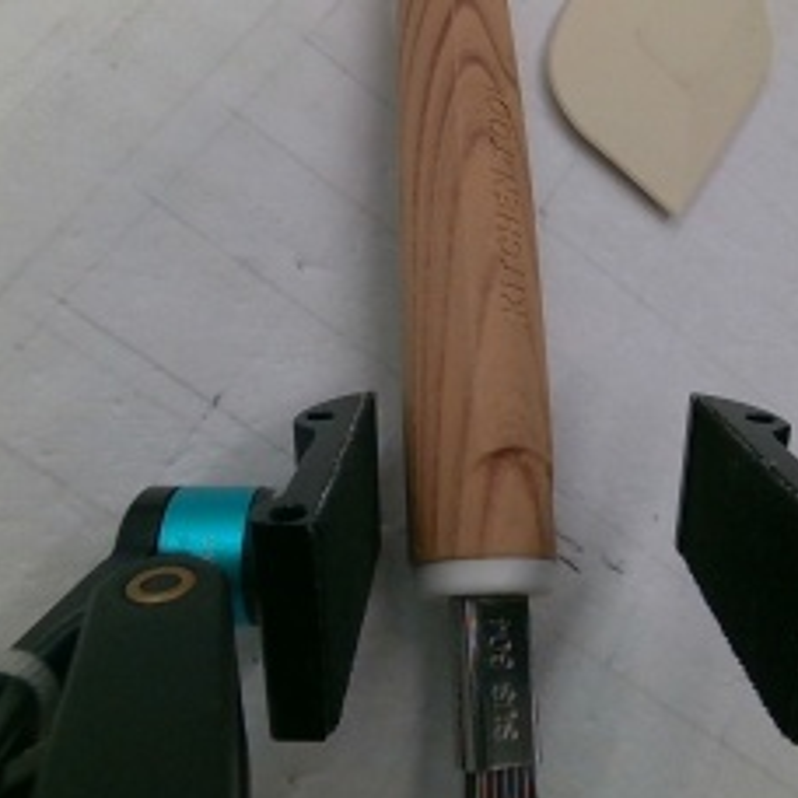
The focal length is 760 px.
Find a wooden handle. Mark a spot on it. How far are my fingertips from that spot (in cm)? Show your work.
Where the fingertips would meet: pixel (524, 469), depth ≈ 11.4 cm
Wooden handle: pixel (477, 334), depth ≈ 10.1 cm
Ahead = object depth - fingertip depth = 10.1 - 11.4 = -1.3 cm
Right of the fingertips ≈ -0.7 cm
Down from the fingertips ≈ -1.9 cm
Distance = √(ahead² + right² + down²) = √((-1.3)² + (-0.7)² + (-1.9)²) = 2.4 cm
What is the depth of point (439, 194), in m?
0.107
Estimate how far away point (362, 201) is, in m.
0.121
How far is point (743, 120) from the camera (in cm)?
15.8
